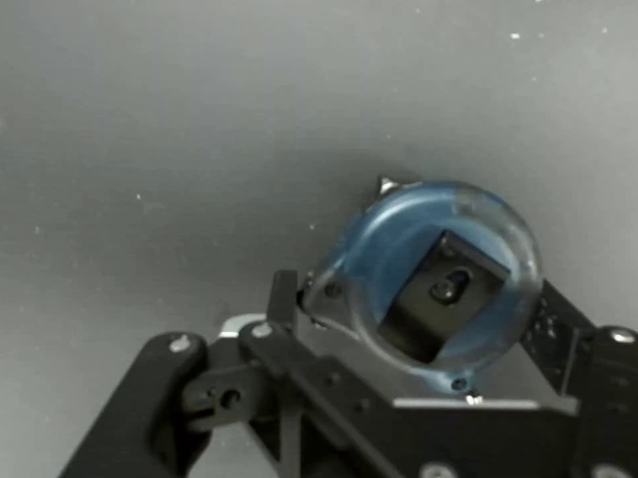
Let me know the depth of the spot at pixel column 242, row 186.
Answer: approx. 18.4 centimetres
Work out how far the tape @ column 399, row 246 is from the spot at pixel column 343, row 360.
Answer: approx. 7.7 centimetres
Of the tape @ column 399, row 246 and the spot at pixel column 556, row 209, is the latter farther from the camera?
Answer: yep
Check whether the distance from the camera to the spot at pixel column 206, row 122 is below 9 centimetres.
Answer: nope
